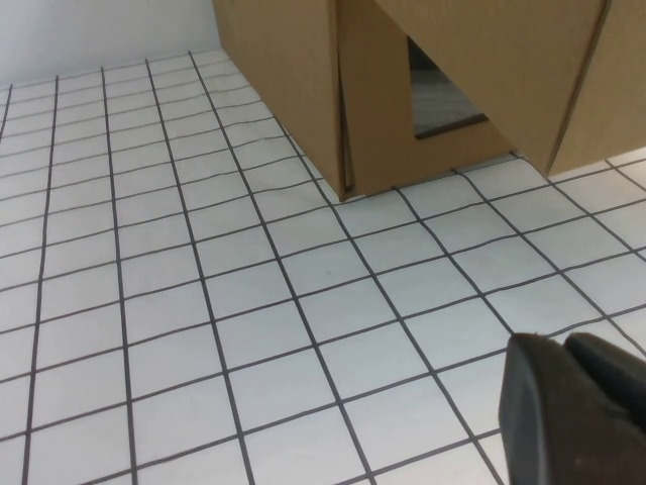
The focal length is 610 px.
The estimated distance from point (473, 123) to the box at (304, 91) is 12.4 centimetres.
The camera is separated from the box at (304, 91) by 44.7 centimetres.
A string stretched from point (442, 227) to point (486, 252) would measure 3.7 centimetres.
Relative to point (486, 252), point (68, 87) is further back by 31.5 centimetres.
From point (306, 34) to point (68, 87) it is 40.6 centimetres.
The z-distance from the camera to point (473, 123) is 43.5 centimetres.
